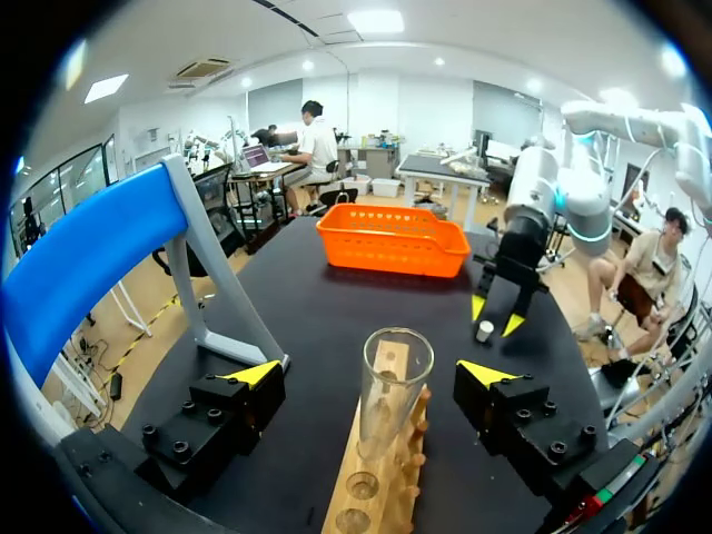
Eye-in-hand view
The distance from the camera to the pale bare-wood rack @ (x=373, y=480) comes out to 12 cm.
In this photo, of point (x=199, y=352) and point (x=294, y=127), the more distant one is point (x=294, y=127).
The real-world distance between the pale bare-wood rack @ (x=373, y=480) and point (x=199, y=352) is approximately 31 cm.
